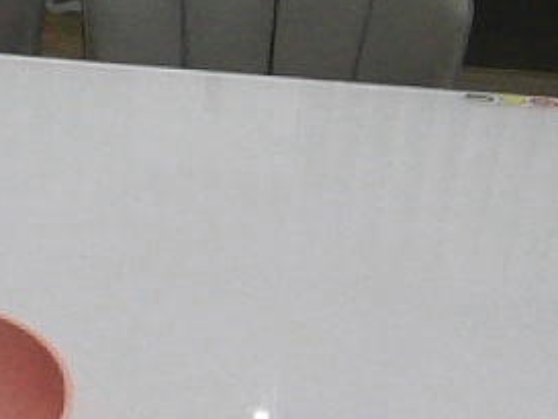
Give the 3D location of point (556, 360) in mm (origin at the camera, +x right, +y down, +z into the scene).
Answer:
(140, 77, 528)

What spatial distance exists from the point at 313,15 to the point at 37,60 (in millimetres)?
520

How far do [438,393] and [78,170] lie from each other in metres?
0.313

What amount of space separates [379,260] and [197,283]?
117 millimetres

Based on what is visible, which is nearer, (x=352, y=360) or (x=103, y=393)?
(x=103, y=393)

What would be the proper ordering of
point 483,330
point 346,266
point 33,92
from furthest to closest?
point 33,92, point 346,266, point 483,330

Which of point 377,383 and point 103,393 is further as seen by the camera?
point 377,383

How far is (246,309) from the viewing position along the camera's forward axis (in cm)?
53.4

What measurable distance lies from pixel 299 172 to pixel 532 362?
0.256 metres

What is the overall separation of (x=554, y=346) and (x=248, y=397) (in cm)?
17.7

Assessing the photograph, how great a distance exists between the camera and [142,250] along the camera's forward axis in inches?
23.04

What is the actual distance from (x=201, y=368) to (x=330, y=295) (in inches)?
4.30

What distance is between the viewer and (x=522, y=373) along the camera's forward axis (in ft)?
1.675

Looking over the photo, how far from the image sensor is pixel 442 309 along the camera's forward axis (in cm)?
56.1

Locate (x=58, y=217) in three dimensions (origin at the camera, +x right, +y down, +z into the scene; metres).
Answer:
(-0.136, 0.005, 0.613)

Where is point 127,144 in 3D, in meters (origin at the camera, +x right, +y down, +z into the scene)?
(-0.112, -0.049, 0.741)

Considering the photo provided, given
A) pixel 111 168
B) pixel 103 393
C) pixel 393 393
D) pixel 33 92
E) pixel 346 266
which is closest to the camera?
pixel 103 393

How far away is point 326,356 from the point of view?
501 millimetres

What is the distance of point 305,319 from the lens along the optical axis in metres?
0.533

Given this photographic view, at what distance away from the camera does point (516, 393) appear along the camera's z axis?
1.620 feet

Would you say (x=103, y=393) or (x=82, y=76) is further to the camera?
(x=82, y=76)

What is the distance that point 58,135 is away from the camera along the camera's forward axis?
0.742m

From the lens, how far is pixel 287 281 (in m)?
0.569
